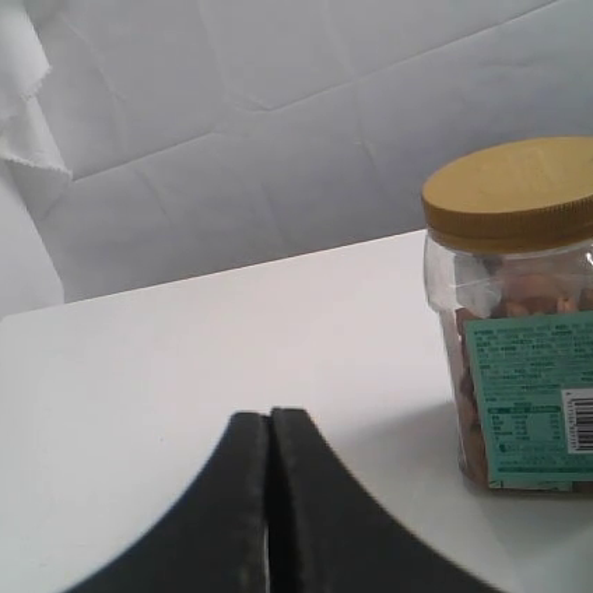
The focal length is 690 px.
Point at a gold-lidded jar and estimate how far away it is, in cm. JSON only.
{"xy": [540, 266], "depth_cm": 27.0}
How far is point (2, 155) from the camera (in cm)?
75.8
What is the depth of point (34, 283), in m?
0.85
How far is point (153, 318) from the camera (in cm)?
64.1
